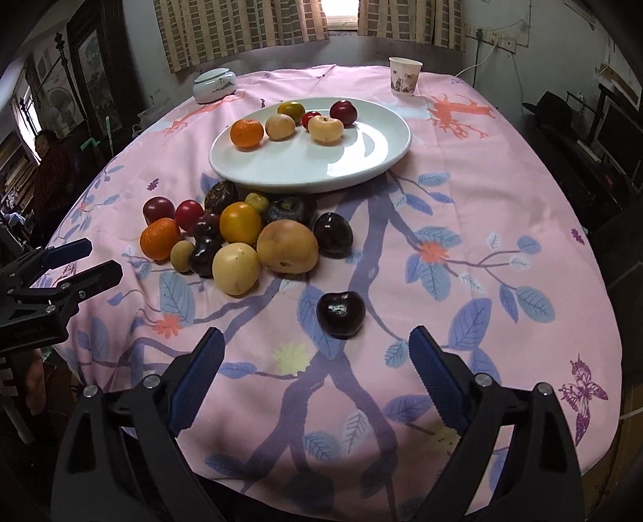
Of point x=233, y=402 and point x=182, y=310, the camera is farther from point x=182, y=310.
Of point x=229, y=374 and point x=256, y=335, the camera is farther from point x=256, y=335.
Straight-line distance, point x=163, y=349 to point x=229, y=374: 53 mm.
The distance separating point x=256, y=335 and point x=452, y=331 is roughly 136 mm.
